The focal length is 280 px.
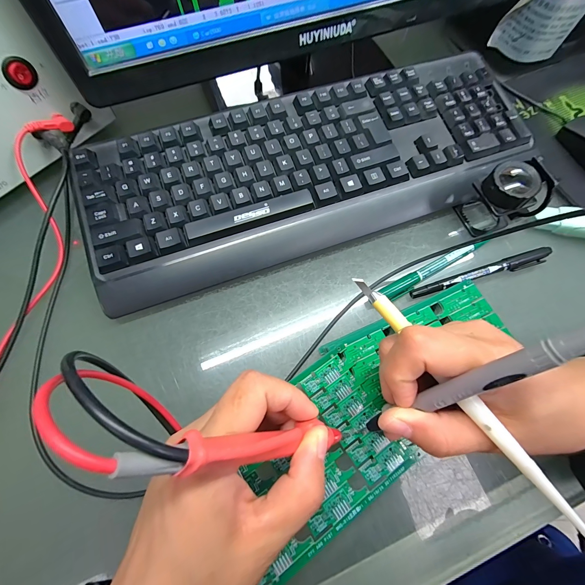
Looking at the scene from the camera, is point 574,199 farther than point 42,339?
Yes

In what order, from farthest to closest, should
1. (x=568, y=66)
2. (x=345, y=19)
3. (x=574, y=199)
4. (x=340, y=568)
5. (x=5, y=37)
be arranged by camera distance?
1. (x=568, y=66)
2. (x=574, y=199)
3. (x=345, y=19)
4. (x=5, y=37)
5. (x=340, y=568)

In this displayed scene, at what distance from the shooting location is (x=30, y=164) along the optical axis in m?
0.266

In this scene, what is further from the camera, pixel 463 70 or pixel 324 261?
pixel 463 70

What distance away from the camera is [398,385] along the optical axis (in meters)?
0.138

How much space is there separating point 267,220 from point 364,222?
0.090m

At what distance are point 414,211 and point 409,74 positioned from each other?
0.150 m

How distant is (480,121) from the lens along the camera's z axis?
28.0 cm

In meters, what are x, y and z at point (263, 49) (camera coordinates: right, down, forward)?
(-0.027, -0.220, 0.253)

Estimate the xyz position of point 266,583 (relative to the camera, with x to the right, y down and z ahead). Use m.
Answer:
(-0.015, 0.163, 0.157)

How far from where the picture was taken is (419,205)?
0.269 m

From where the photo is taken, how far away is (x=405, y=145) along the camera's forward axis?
0.281 metres

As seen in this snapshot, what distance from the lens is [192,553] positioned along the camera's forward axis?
4.13 inches

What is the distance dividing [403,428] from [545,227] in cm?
26.7

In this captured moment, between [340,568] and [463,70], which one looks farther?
[463,70]

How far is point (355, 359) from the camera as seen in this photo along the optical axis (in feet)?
0.666

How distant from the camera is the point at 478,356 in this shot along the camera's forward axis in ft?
0.415

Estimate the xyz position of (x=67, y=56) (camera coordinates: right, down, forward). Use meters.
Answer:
(-0.170, -0.178, 0.211)

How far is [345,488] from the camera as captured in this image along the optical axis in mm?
175

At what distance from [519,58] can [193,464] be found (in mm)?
523

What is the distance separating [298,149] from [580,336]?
0.784ft

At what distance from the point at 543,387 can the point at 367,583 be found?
17.2cm

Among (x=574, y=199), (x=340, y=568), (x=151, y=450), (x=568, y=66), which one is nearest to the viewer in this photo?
(x=151, y=450)
